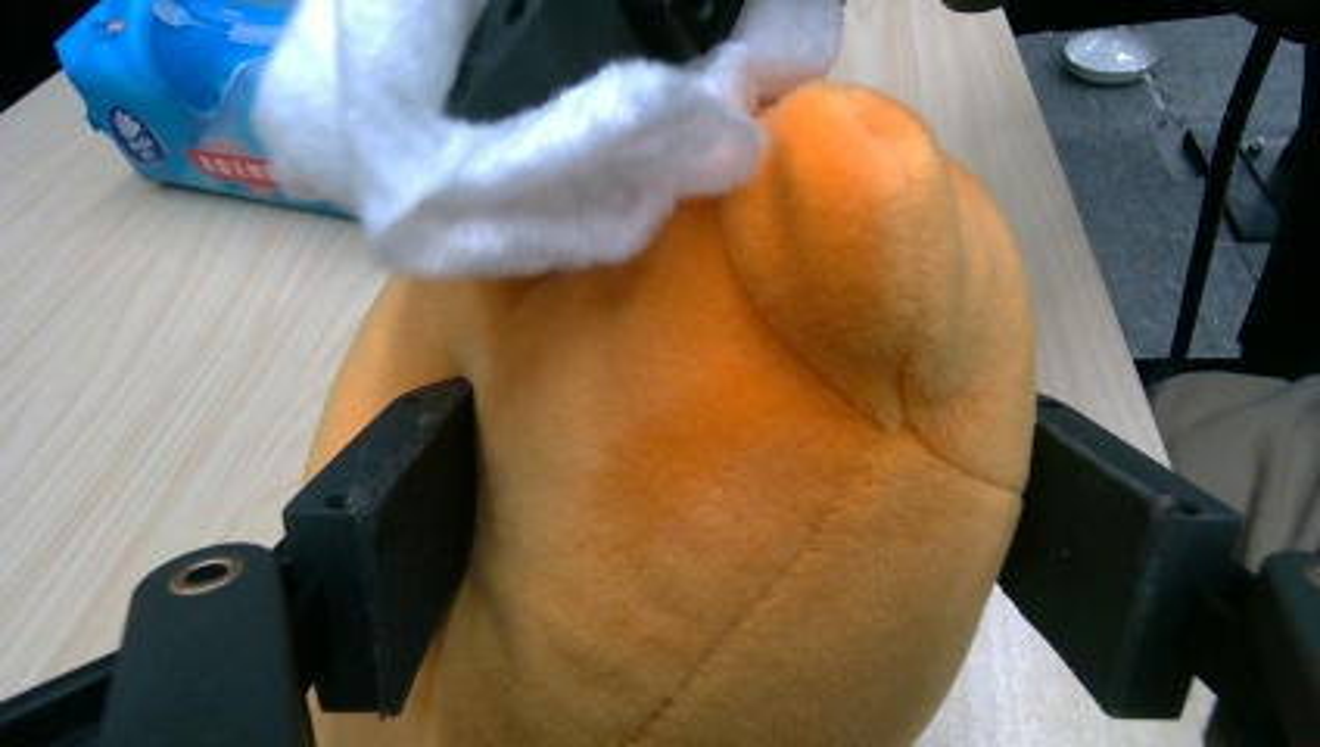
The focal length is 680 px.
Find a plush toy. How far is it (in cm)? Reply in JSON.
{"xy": [702, 256], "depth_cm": 7.7}
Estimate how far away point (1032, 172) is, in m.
0.24
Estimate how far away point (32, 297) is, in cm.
29.3
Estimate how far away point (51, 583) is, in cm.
19.8
